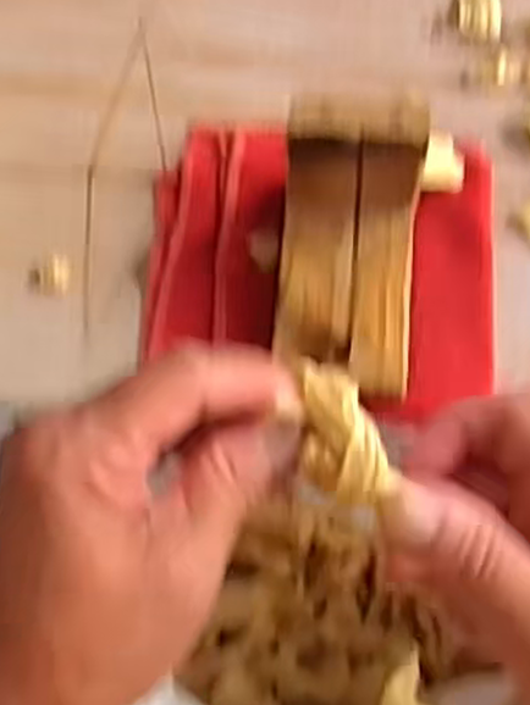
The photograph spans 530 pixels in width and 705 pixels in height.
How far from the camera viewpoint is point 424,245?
18.20 inches

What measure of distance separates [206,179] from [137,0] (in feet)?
0.433

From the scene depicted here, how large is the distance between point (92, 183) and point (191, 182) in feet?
0.166

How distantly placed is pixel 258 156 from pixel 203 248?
0.184ft

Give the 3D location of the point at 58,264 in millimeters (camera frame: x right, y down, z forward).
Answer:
(-100, -43, 476)

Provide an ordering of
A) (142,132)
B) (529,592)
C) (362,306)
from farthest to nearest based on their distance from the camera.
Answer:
(142,132), (362,306), (529,592)

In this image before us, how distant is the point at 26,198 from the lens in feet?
1.625

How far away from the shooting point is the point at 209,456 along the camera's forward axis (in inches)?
10.67

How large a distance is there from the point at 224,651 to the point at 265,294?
0.358m

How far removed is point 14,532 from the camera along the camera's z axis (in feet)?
0.841

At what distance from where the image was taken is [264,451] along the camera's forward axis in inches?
10.85

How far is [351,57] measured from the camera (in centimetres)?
51.9

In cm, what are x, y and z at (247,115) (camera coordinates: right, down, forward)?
(-0.9, -12.5, 50.7)

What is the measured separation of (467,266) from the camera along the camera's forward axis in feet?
1.522

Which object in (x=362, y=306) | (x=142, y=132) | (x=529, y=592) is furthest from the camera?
(x=142, y=132)

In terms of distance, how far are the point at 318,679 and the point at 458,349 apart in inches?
13.96

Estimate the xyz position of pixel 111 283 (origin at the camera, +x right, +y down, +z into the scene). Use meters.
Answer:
(-0.073, -0.033, 0.472)

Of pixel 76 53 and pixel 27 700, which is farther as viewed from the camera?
pixel 76 53

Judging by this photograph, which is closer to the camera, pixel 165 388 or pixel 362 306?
pixel 165 388

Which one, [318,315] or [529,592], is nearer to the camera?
[529,592]

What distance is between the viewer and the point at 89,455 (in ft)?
0.823

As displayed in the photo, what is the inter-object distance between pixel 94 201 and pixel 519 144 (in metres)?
0.218

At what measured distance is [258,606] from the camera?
0.717 metres
